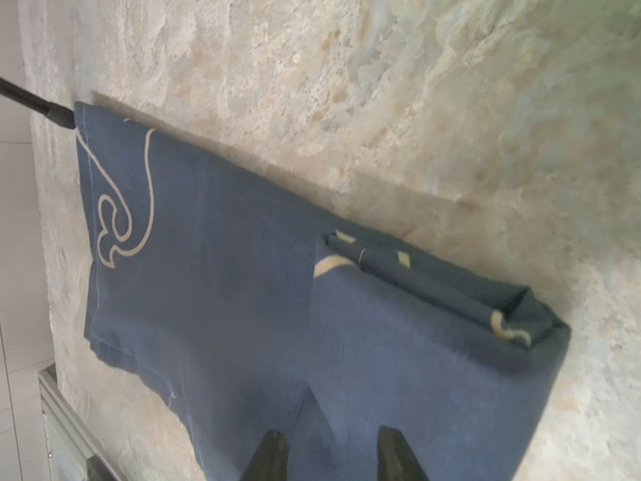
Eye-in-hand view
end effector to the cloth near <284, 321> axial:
10.7 cm
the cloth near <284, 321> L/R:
left
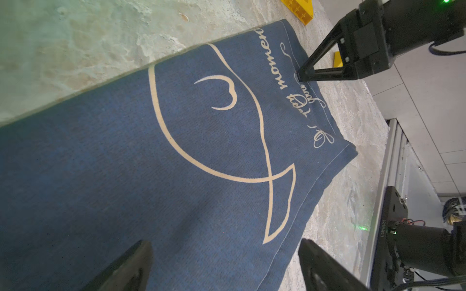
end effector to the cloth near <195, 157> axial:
6.2 cm
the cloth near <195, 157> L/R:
left
